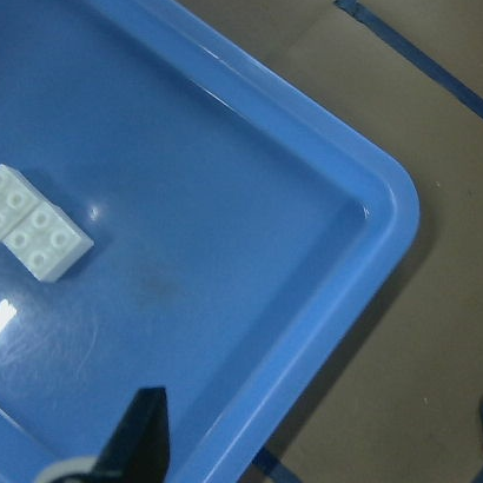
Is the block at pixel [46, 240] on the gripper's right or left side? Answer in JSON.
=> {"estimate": "left"}
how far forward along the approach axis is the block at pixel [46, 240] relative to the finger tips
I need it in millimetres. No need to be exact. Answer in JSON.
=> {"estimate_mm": 144}
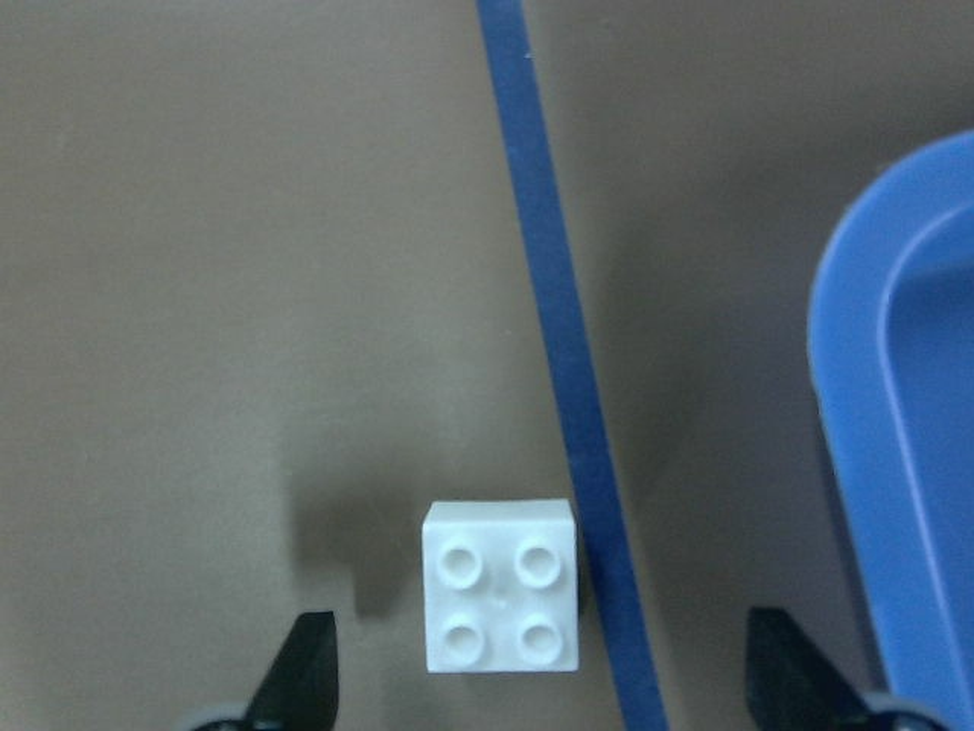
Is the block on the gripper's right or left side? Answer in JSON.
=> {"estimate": "left"}
